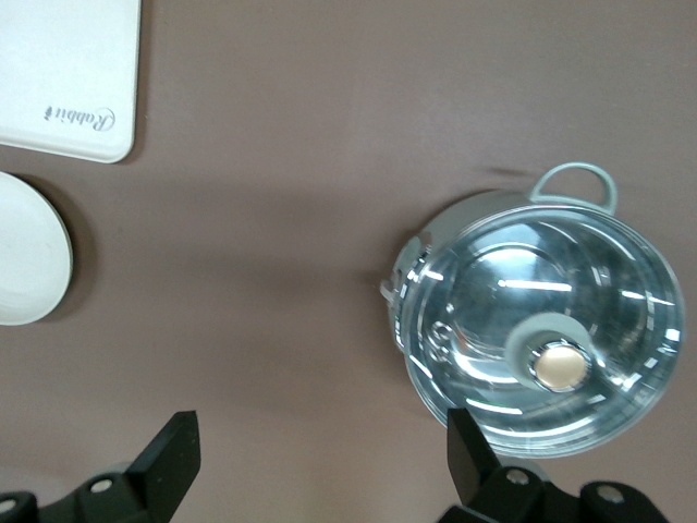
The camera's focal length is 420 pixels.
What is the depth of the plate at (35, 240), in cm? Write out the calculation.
Real size: about 16.9 cm
Edges: (35, 190), (35, 320)
Size in pixels = 320 - 190 = 130 px
Distance = focal length * real size / size in pixels = 420 * 16.9 / 130 = 54.6 cm
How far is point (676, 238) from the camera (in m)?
0.468
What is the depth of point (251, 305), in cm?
53.3
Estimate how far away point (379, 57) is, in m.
0.454
